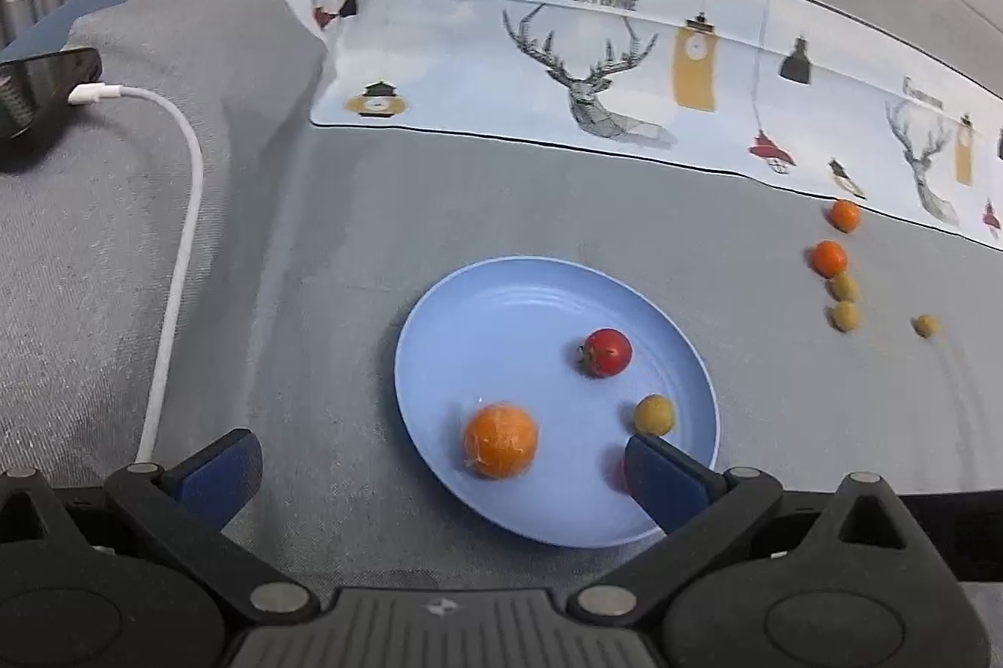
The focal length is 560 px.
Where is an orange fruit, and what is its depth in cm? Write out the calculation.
Pixel: (501, 434)
Edges: (500, 403), (500, 478)
Size in the image = 478 - 403 = 75 px
Real size ≈ 3.8 cm
Distance from the camera = focal length * real size / size in the image = 560 * 3.8 / 75 = 28.4 cm
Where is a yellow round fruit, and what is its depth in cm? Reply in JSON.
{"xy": [656, 410], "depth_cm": 30.9}
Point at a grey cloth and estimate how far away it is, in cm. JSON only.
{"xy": [10, 319], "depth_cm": 13.3}
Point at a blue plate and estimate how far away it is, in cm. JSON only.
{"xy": [501, 329], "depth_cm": 34.8}
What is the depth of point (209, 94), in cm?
24.8
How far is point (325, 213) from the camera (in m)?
0.41
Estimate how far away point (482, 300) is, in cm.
35.6
